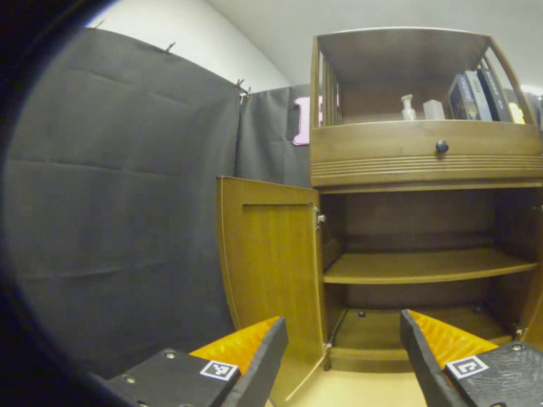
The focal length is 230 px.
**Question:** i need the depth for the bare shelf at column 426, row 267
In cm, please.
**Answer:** 47 cm

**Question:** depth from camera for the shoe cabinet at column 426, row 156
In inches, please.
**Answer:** 15 in

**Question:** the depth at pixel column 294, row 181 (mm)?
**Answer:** 1168 mm

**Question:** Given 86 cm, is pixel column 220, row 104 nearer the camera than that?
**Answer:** no

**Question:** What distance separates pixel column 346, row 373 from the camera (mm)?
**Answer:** 435 mm

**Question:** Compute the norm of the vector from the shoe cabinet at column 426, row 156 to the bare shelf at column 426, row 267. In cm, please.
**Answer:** 33 cm

